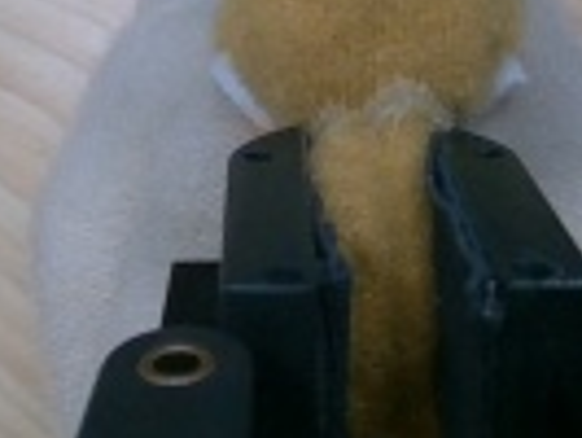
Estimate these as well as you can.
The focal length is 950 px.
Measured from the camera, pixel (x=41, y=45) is 22 cm away.
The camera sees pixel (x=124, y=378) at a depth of 7 cm.
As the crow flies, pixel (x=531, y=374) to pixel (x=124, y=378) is 3 cm.
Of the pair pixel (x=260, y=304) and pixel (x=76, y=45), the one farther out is pixel (x=76, y=45).
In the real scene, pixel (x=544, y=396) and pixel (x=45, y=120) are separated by 16 cm, point to point.
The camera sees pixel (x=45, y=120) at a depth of 22 cm.
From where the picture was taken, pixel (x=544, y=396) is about 8 cm away.
